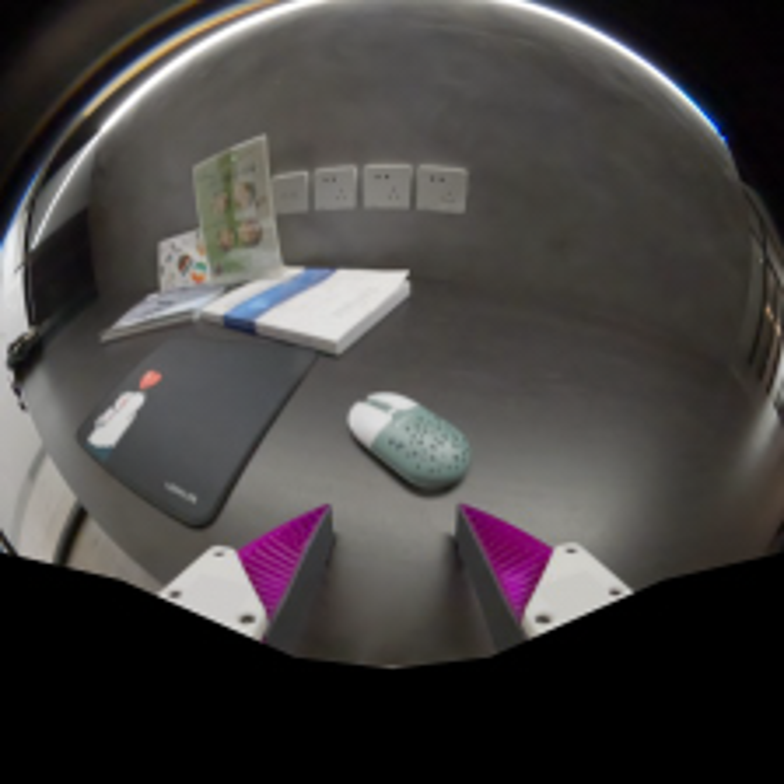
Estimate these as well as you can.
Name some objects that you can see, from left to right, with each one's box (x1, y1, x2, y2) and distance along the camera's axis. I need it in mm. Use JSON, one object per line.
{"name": "black mouse pad", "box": [77, 340, 315, 528], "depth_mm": 248}
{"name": "thin white booklet", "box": [102, 287, 224, 343], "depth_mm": 496}
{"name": "white book with blue band", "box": [203, 266, 410, 354], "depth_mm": 411}
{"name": "white wall socket", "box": [273, 172, 308, 214], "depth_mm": 501}
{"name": "white wall socket", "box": [315, 164, 357, 210], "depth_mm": 489}
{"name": "green and white computer mouse", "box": [346, 392, 469, 490], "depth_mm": 220}
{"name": "white wall socket", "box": [364, 164, 413, 210], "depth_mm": 476}
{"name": "white wall socket", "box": [416, 164, 469, 214], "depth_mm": 459}

